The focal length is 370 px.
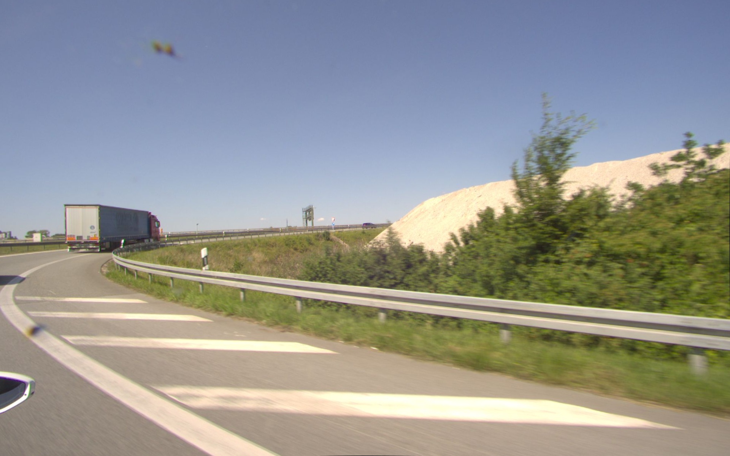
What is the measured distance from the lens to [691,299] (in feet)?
21.4

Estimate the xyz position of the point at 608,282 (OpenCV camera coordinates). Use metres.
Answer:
(4.65, 0.88, 7.16)

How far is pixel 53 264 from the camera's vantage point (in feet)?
67.1

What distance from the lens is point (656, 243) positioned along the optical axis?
7316 mm

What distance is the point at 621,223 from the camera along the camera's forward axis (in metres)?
7.76

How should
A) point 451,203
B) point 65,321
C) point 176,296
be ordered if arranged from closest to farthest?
point 65,321
point 176,296
point 451,203

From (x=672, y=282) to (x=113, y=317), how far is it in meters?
10.6

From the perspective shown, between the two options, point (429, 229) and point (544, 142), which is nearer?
point (544, 142)

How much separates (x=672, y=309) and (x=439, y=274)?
4.55m

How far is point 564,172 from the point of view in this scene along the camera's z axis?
8.06 metres

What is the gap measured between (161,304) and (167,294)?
1176 mm

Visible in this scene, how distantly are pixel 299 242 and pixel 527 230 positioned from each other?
62351 mm

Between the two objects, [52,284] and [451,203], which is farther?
[451,203]

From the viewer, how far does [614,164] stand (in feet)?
94.4

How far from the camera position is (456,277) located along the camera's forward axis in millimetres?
8533

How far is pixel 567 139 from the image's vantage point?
7.93 meters

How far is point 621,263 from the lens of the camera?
7528 millimetres

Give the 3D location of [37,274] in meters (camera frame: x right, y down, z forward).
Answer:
(-13.79, 1.59, 15.71)

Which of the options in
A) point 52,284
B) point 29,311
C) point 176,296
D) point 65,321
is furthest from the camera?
point 52,284

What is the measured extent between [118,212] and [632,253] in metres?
41.1

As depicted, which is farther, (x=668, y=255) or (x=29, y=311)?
(x=29, y=311)

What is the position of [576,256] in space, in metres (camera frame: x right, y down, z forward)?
(4.30, 0.41, 7.59)

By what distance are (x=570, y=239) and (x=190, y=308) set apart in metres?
8.44
